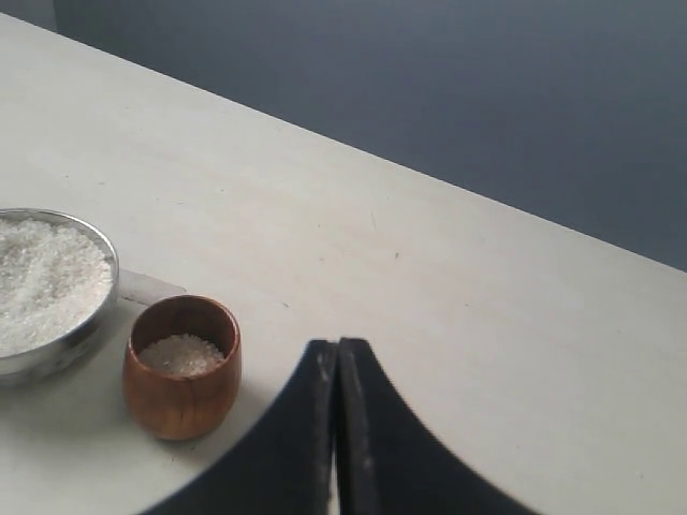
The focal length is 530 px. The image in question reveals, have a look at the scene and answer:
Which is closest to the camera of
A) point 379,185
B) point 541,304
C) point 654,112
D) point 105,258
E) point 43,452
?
point 43,452

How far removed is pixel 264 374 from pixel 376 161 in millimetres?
364

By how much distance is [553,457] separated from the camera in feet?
1.341

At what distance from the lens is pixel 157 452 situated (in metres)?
0.347

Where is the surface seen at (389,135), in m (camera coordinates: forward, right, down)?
(1.003, 0.089, -0.190)

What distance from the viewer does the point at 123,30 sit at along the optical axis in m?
1.110

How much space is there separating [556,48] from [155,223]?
25.65 inches

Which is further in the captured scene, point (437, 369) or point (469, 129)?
point (469, 129)

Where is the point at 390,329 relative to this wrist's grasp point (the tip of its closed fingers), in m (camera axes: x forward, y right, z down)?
(0.352, 0.043, 0.052)

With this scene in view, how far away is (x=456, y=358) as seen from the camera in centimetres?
46.3

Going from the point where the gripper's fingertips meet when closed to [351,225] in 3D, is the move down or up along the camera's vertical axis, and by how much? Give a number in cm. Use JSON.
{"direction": "up", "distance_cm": 4.3}

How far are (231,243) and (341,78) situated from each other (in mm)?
556

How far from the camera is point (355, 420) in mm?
83

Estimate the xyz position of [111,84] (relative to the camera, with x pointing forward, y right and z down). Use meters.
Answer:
(0.693, -0.300, -0.197)

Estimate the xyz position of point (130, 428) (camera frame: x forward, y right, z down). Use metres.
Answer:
(0.355, -0.141, 0.128)

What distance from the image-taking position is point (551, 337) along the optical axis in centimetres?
50.9

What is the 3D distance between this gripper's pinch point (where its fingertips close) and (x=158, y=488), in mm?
269

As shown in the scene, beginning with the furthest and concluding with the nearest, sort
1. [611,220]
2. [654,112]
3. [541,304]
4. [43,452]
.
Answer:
1. [611,220]
2. [654,112]
3. [541,304]
4. [43,452]

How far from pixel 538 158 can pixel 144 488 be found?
0.804 metres

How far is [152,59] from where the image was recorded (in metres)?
1.125

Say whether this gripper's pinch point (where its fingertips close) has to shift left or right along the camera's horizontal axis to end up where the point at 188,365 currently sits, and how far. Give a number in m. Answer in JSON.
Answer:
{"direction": "left", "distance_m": 0.101}

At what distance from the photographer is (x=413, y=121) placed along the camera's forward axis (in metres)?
0.969

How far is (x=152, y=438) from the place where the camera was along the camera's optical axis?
0.353m

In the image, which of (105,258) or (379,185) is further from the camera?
(379,185)

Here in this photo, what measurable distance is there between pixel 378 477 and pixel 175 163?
570mm

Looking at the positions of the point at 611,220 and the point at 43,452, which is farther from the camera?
the point at 611,220

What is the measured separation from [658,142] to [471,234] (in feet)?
1.432
